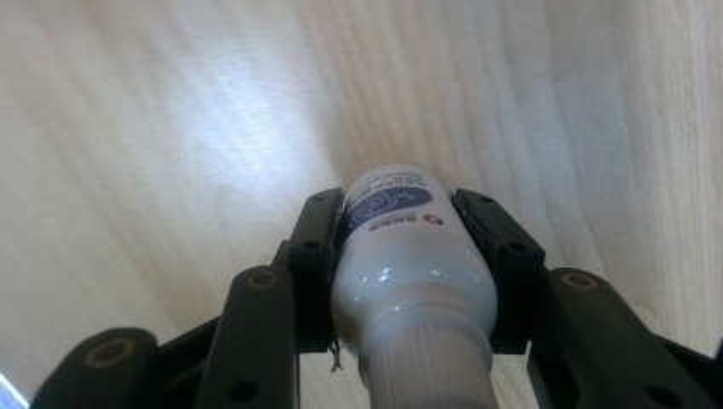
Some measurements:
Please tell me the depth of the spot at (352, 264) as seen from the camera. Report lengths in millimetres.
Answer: approximately 73 millimetres
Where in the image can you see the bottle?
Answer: (410, 256)
